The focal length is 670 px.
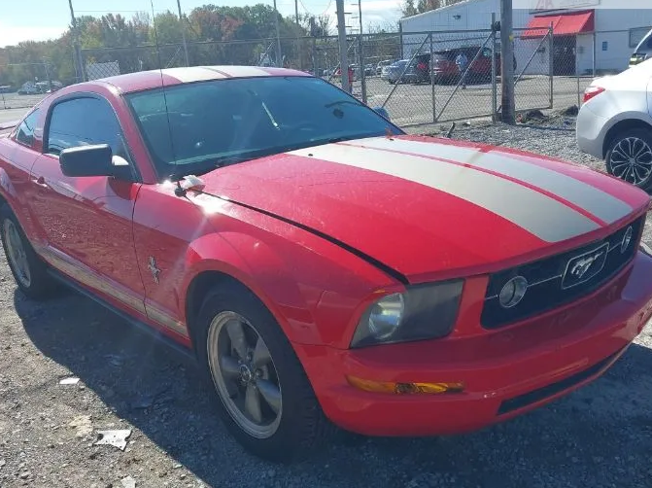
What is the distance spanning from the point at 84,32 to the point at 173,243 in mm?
13999

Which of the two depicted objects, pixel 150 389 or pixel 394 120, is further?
pixel 394 120

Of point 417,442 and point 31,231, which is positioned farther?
point 31,231

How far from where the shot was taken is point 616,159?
23.0 feet

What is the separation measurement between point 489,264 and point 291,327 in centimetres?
72

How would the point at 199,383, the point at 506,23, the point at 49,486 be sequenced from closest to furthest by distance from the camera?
the point at 49,486, the point at 199,383, the point at 506,23

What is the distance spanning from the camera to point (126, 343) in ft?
13.8

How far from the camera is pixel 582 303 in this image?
257cm

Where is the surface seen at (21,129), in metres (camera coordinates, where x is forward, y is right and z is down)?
(5.03, -2.26, -0.85)

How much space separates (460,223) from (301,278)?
2.01 ft

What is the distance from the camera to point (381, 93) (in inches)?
742

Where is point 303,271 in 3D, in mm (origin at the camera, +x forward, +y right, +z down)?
(2340, -78, 97)

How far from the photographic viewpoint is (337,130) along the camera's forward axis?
387 centimetres

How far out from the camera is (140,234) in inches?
127

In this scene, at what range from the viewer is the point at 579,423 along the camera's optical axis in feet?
9.65

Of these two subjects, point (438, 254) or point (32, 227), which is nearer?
point (438, 254)

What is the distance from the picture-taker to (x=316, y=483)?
8.80 ft

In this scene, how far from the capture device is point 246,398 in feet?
9.40

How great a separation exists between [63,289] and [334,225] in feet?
11.3

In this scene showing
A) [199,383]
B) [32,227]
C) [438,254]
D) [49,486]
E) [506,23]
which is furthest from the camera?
[506,23]

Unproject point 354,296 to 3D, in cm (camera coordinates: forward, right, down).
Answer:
(222, 9, 17)

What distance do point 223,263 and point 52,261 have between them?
2.32 metres

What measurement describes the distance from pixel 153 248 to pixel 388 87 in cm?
1701
